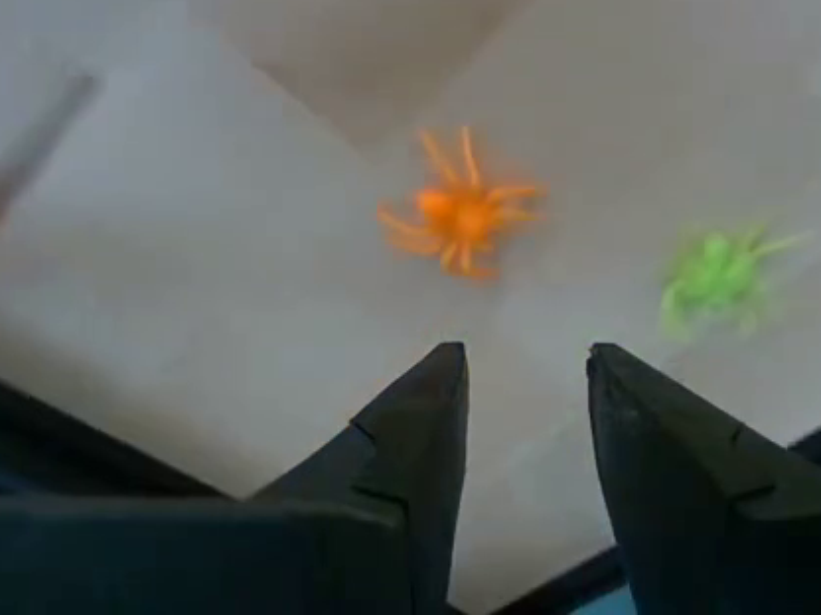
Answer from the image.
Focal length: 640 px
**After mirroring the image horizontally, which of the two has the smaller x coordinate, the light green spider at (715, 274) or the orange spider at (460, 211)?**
the light green spider

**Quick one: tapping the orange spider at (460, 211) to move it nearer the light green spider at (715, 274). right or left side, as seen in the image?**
left

